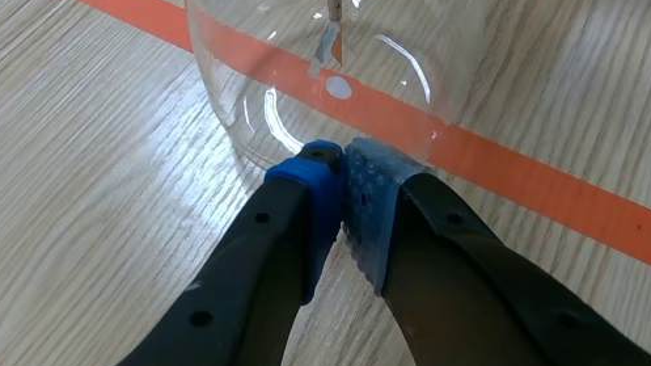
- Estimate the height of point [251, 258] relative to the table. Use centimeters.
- Its height is 7.9 cm.
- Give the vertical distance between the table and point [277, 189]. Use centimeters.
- Its height is 6.2 cm.
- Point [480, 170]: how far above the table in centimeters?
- Its height is 0.0 cm.
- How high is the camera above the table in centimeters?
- It's 16.9 cm up.
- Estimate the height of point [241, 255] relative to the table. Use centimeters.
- Its height is 7.9 cm.
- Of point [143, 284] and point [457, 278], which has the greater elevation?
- Point [457, 278] is higher.
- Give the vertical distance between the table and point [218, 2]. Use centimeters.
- Its height is 7.1 cm.
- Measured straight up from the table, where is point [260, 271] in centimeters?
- Its height is 8.1 cm.
